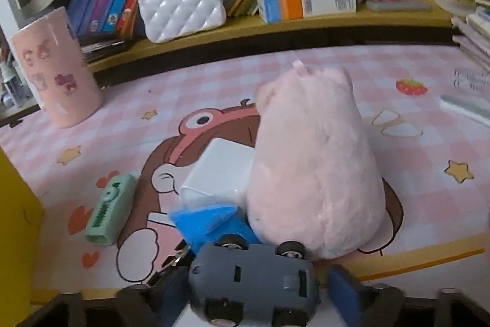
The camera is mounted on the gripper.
### Which sits closer to the frame's right border: the pink plush pig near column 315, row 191 or the grey toy car?
the pink plush pig

### If this image were shown on a transparent display and viewed from its back, is the grey toy car to the left or right of the pink plush pig?
right

### Which would use up more space in a suitcase: the grey toy car or the white quilted purse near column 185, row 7?
the white quilted purse

### If a camera's view just spans the grey toy car, would the white quilted purse at that same distance fit inside it too?
no

